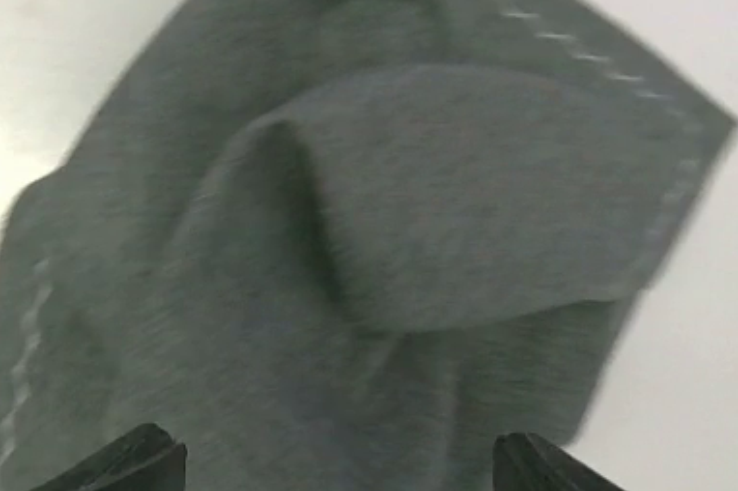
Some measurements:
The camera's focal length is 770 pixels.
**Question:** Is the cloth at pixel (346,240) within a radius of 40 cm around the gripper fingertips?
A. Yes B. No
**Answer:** A

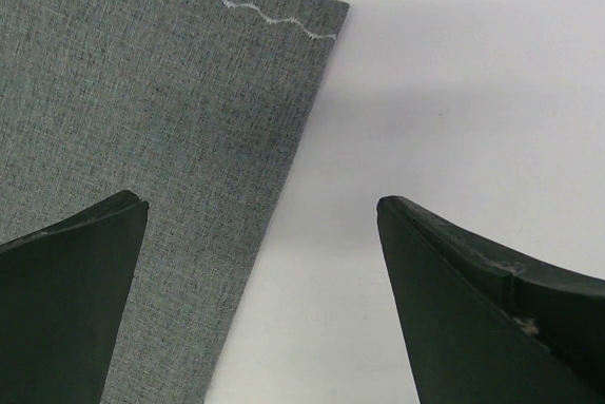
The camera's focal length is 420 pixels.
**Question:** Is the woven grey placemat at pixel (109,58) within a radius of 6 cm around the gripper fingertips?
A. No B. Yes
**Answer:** A

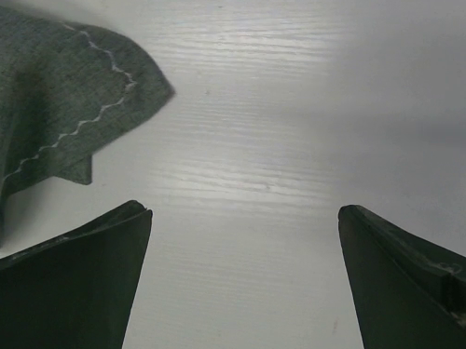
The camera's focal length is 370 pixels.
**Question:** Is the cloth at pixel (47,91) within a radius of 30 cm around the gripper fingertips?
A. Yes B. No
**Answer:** A

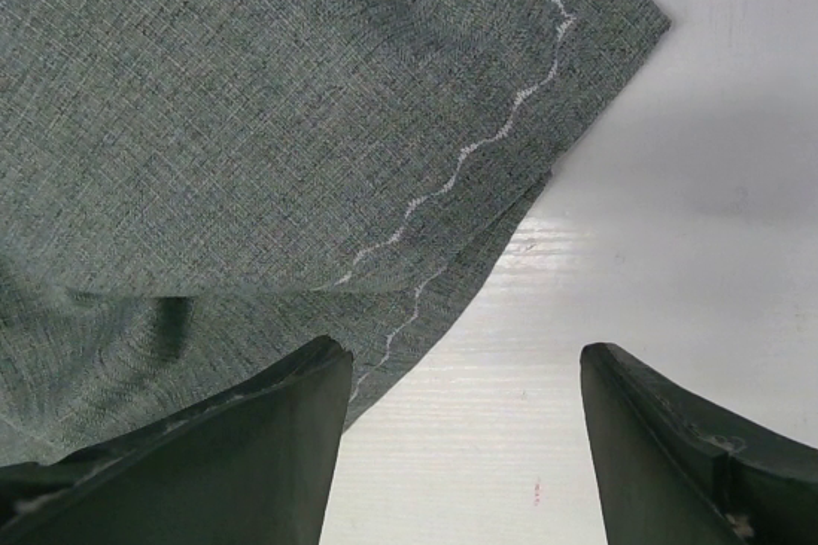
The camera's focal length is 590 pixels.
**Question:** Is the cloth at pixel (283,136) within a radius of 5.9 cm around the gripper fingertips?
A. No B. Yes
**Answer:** A

